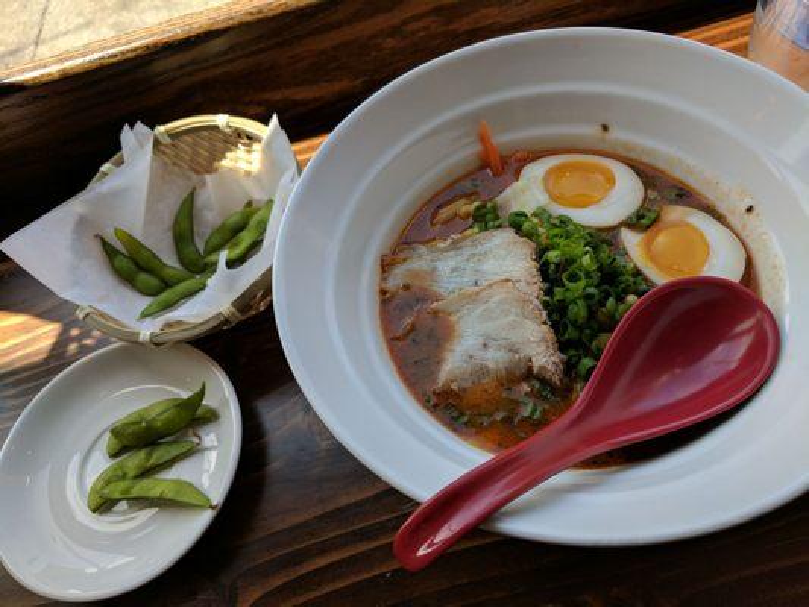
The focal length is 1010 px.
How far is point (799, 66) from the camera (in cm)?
45.0
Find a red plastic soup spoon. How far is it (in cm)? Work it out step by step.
Pixel: (621, 401)
Opposite edges: (396, 553), (764, 304)
Size in pixels = √((764 − 396)² + (553 − 304)²) = 444 px
Physical size ≈ 16.9 cm
Depth = focal length × physical size / size in pixels = 1010 × 16.9 / 444 = 38.4 cm
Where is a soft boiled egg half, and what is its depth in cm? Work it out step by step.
Pixel: (576, 188)
Opposite edges: (506, 188), (642, 191)
Size in pixels = √((642 − 506)² + (191 − 188)²) = 136 px
Physical size ≈ 6.3 cm
Depth = focal length × physical size / size in pixels = 1010 × 6.3 / 136 = 46.8 cm
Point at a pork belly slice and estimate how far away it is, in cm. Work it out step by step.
Pixel: (463, 264)
Opposite edges: (384, 270), (535, 260)
Size in pixels = √((535 − 384)² + (270 − 260)²) = 151 px
Physical size ≈ 6.7 cm
Depth = focal length × physical size / size in pixels = 1010 × 6.7 / 151 = 44.8 cm
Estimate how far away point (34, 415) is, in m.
0.43
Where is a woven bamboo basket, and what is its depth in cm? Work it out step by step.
Pixel: (201, 160)
Opposite edges: (167, 342), (219, 114)
Size in pixels = √((219 − 167)² + (342 − 114)²) = 234 px
Physical size ≈ 11.3 cm
Depth = focal length × physical size / size in pixels = 1010 × 11.3 / 234 = 48.8 cm
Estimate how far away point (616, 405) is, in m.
0.38
